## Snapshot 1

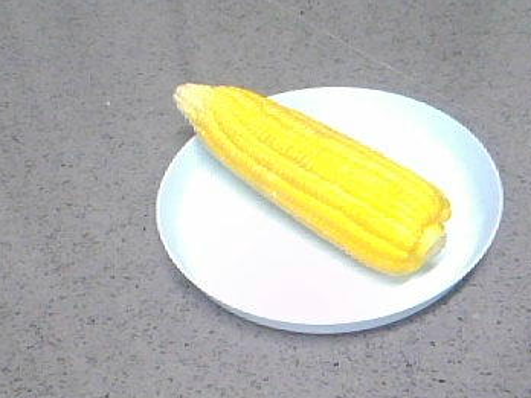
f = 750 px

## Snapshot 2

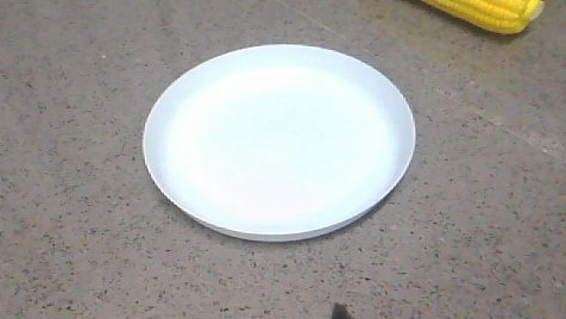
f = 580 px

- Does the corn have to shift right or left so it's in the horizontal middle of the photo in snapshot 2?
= left
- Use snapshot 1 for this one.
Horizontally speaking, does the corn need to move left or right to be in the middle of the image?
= left
